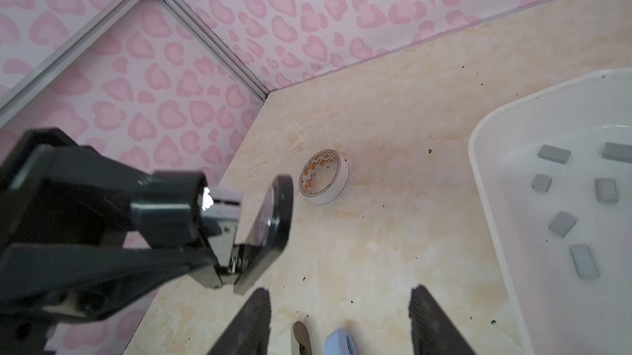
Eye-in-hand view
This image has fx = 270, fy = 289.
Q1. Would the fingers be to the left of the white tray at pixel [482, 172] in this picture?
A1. Yep

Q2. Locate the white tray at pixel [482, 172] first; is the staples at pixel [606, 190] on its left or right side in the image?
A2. Right

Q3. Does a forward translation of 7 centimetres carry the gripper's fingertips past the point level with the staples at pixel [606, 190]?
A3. Nope

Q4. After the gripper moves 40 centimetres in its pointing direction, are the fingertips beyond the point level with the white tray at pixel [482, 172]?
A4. Yep

